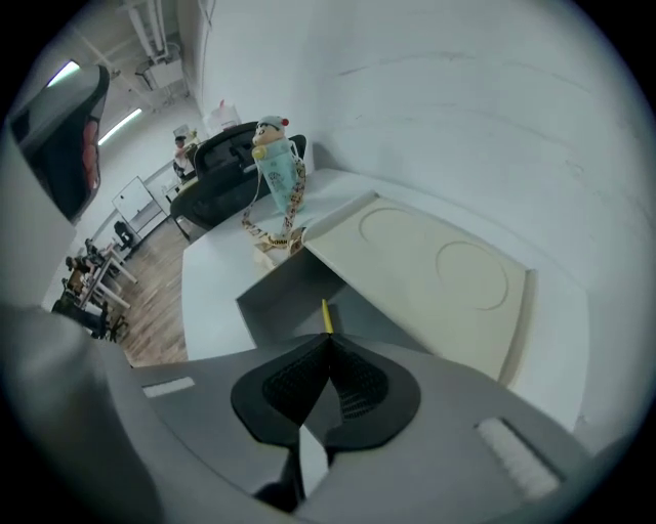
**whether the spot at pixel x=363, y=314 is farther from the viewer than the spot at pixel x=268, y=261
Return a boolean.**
false

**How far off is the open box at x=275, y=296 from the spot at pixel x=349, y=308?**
approx. 0.10m

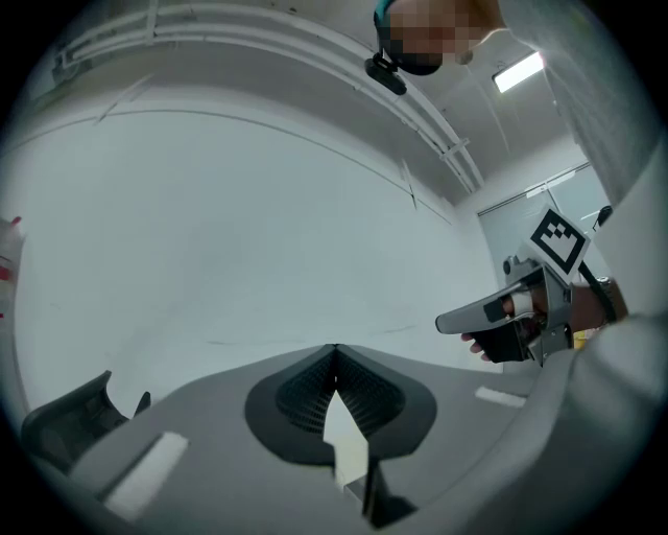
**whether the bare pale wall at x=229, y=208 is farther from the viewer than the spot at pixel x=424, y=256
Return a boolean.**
false

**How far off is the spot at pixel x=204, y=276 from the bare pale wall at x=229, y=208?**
approx. 0.28m

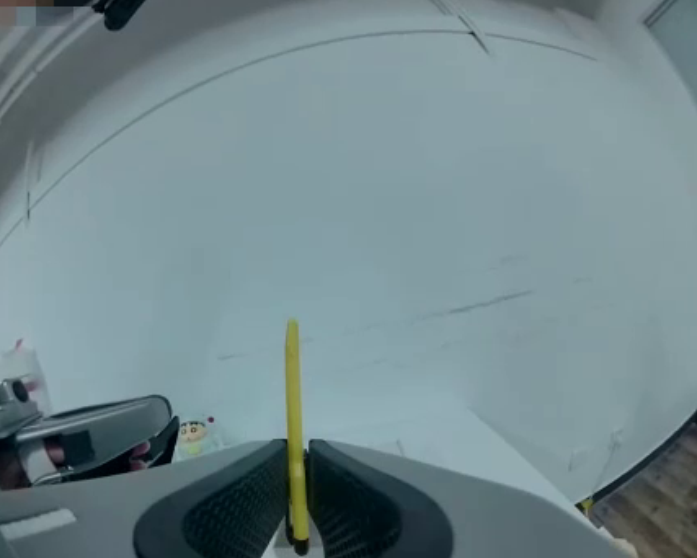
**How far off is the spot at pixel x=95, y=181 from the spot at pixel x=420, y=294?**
approx. 1.44m

